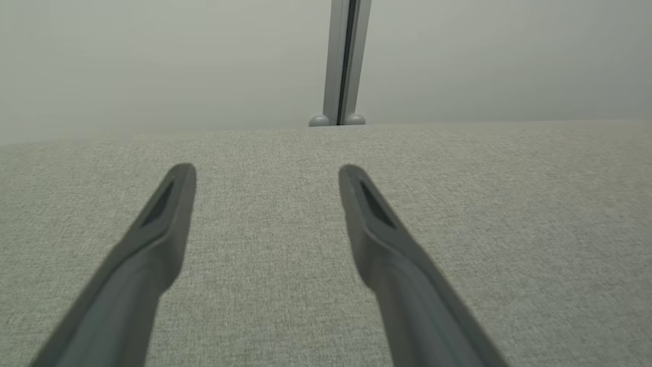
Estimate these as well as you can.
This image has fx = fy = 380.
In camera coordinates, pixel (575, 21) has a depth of 27 inches.
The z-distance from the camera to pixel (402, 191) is 13 inches.
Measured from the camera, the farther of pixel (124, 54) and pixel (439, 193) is pixel (124, 54).
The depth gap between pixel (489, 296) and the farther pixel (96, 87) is 14 inches.
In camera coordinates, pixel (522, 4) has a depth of 26 inches.
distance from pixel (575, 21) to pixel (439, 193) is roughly 24 inches
